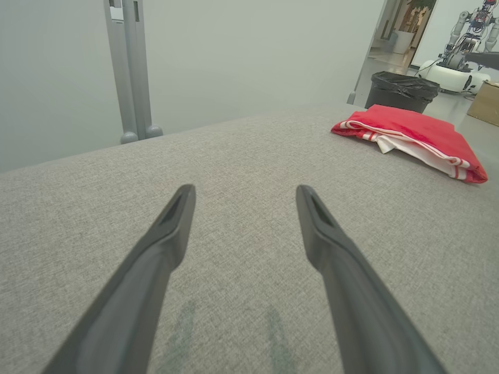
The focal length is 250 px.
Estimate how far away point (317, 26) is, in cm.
82.8
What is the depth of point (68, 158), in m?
0.279
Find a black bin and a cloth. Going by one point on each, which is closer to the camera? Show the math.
Black bin: pixel (400, 91), depth ≈ 107.1 cm
Cloth: pixel (400, 129), depth ≈ 36.0 cm
Compare the depths: 36.0 < 107.1
Closer to the camera: cloth
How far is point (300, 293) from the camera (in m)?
0.156
